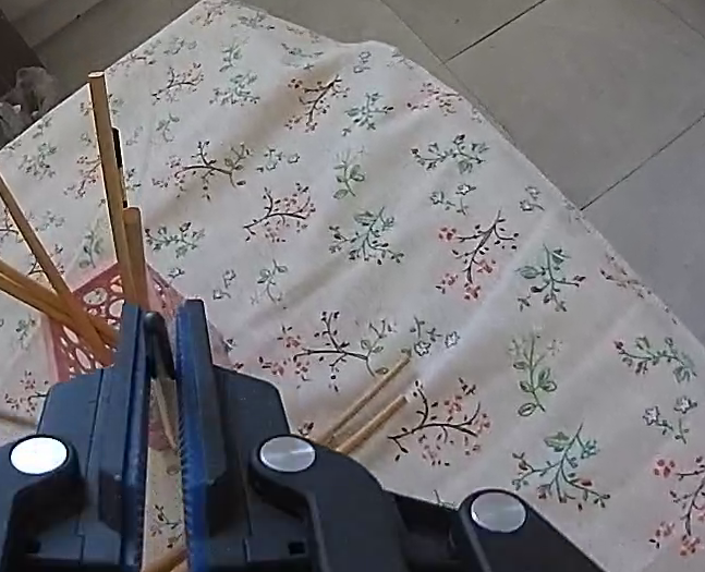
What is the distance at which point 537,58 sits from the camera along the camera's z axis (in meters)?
0.807

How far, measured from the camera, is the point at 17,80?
98.6 cm

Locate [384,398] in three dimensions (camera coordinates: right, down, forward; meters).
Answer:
(0.020, 0.065, 0.388)

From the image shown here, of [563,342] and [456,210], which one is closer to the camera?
[563,342]

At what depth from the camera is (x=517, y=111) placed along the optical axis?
30.73 inches

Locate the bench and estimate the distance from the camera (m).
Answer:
[393, 226], 0.440 m

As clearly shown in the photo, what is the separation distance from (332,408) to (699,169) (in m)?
0.511

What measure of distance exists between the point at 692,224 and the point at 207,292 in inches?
19.56

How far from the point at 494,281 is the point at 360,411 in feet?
0.355

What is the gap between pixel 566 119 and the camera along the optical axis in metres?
0.753

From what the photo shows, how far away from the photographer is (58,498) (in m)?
0.071

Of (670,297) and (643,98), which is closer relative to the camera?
(670,297)

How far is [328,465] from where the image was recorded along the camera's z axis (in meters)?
0.081

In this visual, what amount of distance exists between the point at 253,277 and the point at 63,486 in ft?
1.282

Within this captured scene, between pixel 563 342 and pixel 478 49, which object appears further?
pixel 478 49

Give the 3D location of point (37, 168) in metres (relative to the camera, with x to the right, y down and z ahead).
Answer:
(-0.303, -0.110, 0.591)

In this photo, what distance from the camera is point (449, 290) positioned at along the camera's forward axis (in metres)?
0.407

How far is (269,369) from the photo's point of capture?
0.420 meters

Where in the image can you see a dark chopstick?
(155, 341)
